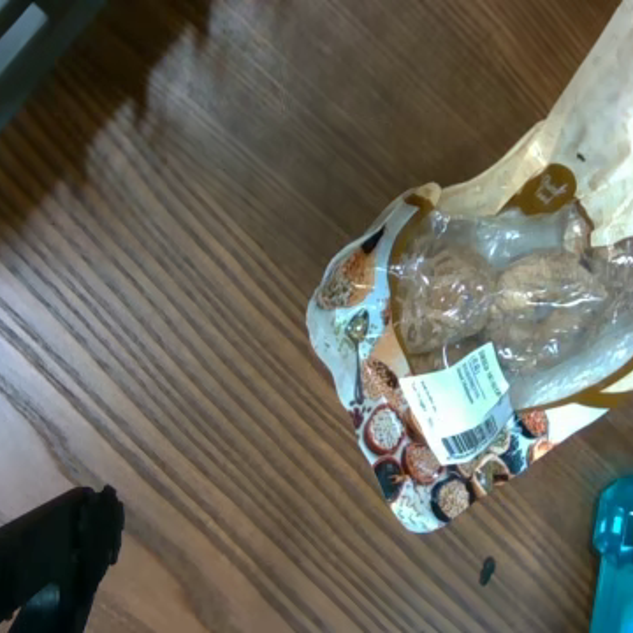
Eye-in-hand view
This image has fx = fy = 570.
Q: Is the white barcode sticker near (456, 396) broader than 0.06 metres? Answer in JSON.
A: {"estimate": false}
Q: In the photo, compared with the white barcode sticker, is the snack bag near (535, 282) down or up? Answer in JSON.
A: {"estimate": "up"}
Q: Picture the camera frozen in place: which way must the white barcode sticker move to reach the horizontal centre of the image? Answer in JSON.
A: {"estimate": "left"}
